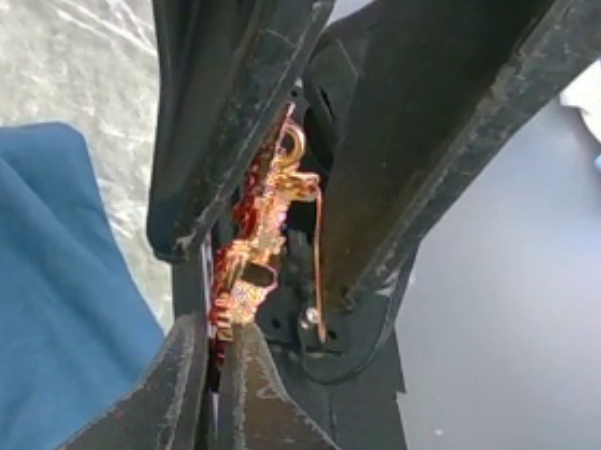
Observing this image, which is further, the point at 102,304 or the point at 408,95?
the point at 102,304

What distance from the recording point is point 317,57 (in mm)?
424

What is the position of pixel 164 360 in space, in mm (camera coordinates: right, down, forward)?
(-20, 19, 120)

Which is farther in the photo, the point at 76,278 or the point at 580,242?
the point at 580,242

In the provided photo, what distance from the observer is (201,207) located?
126mm

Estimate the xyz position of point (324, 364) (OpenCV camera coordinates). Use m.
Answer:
(0.013, 0.079, 0.474)

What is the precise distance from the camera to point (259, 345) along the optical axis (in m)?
0.129

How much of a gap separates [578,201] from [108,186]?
18.98 inches

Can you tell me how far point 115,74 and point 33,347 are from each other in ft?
0.639

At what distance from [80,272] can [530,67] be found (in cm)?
30.3

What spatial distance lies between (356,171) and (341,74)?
27.7 cm

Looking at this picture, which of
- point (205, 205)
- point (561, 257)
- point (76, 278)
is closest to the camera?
point (205, 205)

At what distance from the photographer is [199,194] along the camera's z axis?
12.5 centimetres

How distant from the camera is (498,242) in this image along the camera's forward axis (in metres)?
0.662

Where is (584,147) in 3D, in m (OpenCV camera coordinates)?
(0.280, -0.076, 0.847)

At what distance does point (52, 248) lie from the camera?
1.272 feet

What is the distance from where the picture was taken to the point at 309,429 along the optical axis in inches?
3.78

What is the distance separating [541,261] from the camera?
0.686m

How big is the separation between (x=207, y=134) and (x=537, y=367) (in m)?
0.533

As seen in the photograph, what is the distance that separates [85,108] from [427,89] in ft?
1.183

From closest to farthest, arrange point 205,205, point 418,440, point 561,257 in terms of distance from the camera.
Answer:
point 205,205 < point 418,440 < point 561,257

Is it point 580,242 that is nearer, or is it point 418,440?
point 418,440

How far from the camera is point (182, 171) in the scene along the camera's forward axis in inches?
5.00
